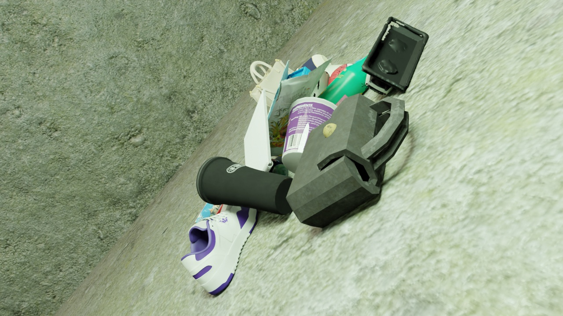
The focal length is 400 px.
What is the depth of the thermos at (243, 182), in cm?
81.8
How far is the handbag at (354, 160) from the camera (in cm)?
61.6
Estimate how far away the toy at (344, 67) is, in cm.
98.1
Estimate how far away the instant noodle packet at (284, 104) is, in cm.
90.2
